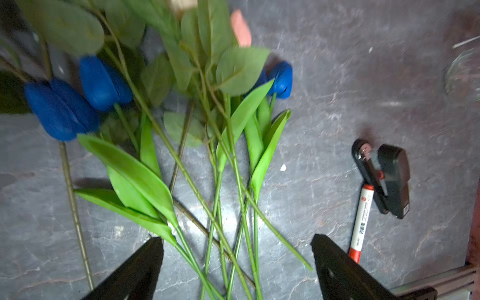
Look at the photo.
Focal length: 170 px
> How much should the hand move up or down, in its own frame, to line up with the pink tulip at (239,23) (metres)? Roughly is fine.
0.12 metres up
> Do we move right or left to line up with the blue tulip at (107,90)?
left
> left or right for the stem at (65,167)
left
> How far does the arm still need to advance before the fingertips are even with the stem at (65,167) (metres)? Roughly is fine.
0.07 metres
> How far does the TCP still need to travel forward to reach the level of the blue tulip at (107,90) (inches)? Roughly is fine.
3 inches
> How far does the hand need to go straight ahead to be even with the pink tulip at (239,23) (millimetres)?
151 millimetres
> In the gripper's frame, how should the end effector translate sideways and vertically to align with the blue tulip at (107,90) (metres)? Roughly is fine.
0.11 metres to the left, 0.07 metres up
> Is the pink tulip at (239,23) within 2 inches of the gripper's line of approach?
no
